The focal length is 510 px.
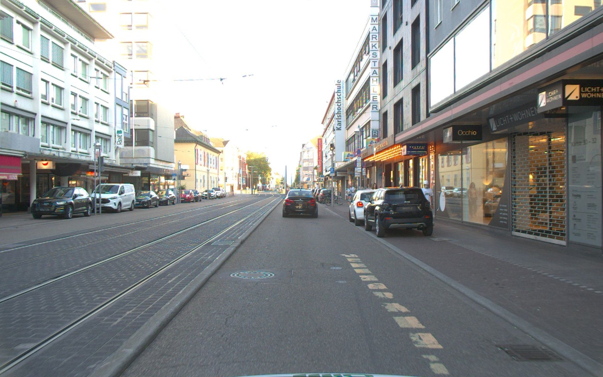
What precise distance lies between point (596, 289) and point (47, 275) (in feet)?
29.0

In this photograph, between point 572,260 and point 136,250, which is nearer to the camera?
point 572,260

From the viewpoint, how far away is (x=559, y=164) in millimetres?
12845

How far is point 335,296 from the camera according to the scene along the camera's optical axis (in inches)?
289

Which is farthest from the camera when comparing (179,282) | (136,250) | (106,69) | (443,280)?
(106,69)

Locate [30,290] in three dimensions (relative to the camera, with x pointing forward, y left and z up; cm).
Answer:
(740, 403, -146)

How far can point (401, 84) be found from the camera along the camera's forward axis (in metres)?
30.6

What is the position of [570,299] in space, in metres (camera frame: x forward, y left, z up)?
(6.93, -3.61, -1.49)

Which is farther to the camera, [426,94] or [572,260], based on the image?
[426,94]

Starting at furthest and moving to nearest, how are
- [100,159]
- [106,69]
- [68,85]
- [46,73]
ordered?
[106,69] > [100,159] > [68,85] > [46,73]

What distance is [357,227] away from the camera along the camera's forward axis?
808 inches

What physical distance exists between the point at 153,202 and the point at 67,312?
39102 millimetres

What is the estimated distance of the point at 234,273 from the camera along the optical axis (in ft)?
29.9

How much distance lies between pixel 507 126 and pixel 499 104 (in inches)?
58.3

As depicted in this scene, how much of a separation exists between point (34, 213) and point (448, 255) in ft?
96.4

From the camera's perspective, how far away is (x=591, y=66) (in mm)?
9169

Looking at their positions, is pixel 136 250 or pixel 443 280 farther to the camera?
pixel 136 250

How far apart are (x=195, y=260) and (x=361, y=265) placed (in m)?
3.36

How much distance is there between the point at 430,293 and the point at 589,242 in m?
5.94

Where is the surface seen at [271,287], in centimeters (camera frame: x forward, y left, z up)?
(795, 54, -152)

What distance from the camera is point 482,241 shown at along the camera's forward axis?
1417 cm

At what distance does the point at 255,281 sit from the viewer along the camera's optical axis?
27.7 ft

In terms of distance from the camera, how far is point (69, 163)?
35733 millimetres
